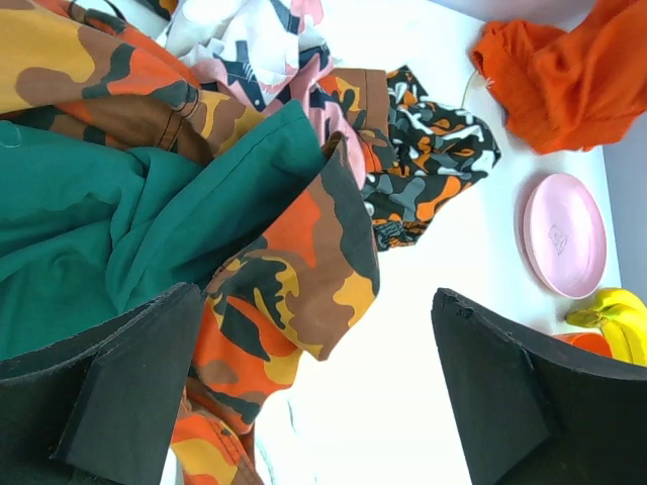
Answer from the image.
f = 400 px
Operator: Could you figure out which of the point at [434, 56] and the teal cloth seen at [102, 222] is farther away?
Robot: The point at [434, 56].
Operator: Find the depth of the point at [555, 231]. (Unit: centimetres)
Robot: 63.5 cm.
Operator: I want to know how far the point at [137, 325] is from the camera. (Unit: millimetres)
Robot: 100 mm.
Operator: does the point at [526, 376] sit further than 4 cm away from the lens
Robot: Yep.
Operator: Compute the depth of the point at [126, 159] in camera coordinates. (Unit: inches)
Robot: 9.9 in.
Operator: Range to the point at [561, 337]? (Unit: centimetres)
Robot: 52.9 cm.
